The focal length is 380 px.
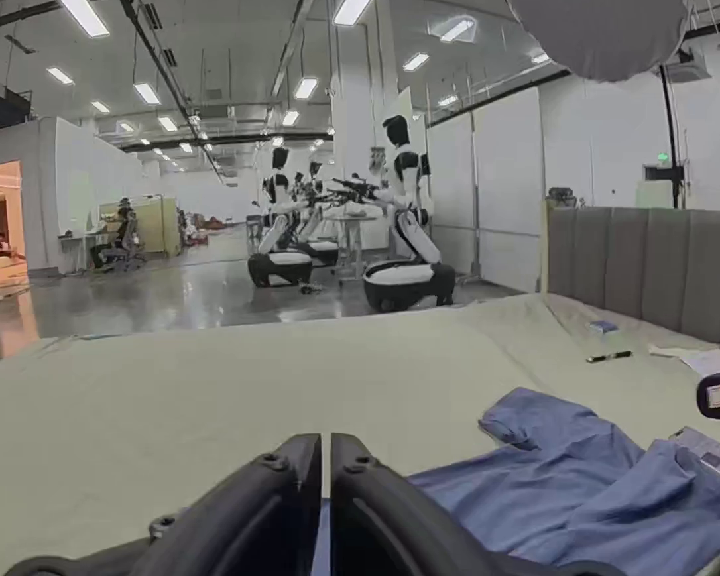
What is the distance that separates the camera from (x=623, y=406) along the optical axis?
57.0 cm

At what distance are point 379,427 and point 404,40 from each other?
8984 mm

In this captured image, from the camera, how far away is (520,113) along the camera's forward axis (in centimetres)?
283.1

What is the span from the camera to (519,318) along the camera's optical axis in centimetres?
113.8

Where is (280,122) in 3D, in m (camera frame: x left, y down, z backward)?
(1.809, -3.897, -8.143)

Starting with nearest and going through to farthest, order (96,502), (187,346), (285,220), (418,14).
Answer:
(96,502)
(187,346)
(285,220)
(418,14)

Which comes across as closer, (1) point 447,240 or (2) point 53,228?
(1) point 447,240

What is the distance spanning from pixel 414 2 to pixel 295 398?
8.315m

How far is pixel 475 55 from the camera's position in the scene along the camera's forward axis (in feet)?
26.507

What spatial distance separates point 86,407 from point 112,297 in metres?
4.188

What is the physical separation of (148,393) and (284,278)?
11.172 feet

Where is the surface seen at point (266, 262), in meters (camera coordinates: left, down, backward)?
(1.006, -0.272, -3.983)

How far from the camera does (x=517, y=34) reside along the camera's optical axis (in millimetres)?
7105

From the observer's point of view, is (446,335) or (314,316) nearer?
(446,335)

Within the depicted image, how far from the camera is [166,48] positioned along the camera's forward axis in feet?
22.003

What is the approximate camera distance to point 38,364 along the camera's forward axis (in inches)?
30.59

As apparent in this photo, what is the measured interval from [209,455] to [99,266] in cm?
692.8

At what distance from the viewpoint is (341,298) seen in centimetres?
350.4

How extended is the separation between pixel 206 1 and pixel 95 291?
570.1 centimetres

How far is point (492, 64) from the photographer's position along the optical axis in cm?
845.8

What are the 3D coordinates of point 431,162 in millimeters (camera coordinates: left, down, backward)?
(-919, -1557, -4507)

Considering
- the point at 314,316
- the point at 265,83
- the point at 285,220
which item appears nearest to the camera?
the point at 314,316

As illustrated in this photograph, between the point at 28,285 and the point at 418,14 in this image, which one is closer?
the point at 28,285
